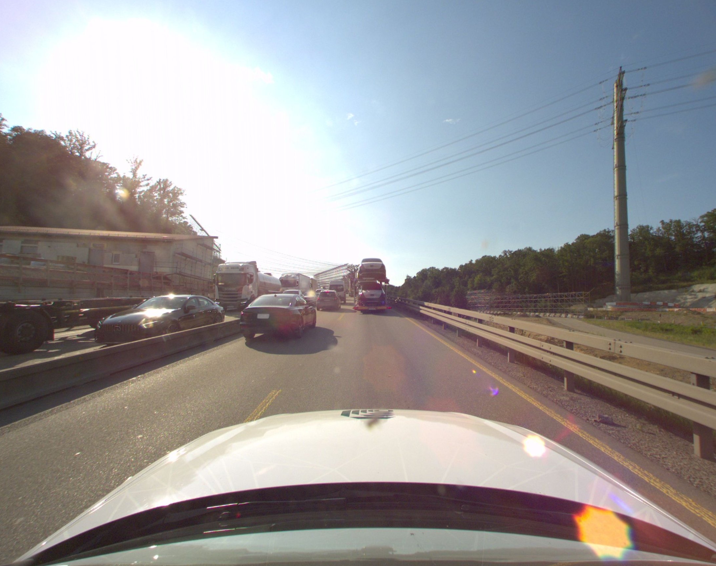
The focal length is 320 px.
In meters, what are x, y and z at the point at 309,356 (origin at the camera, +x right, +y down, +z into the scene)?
(-1.11, 1.69, 7.40)

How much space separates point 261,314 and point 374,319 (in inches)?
322

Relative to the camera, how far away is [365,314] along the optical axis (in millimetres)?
20119

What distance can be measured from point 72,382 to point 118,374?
2.67 ft

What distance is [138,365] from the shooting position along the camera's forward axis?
6683 mm

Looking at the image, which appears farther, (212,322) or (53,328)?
(212,322)

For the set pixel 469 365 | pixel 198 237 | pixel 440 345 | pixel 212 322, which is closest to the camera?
pixel 469 365

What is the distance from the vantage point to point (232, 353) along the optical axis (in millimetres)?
7917

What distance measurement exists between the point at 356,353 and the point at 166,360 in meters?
4.31

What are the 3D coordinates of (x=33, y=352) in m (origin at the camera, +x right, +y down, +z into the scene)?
(-8.36, 1.77, 8.35)

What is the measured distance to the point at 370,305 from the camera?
74.4 ft

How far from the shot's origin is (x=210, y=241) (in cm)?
4300

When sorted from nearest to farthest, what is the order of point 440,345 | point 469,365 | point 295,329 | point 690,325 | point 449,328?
point 469,365
point 440,345
point 295,329
point 449,328
point 690,325

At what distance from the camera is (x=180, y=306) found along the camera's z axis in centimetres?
1215

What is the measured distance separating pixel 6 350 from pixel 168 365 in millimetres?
5495

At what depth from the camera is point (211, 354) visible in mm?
7819

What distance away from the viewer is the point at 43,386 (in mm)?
4780

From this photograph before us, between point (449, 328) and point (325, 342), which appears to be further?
point (449, 328)

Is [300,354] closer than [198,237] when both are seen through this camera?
Yes

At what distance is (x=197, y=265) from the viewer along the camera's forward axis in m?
39.3

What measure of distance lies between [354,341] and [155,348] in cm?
508

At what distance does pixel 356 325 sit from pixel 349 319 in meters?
3.14

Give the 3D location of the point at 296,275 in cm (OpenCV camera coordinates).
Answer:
(-872, -100, 4575)
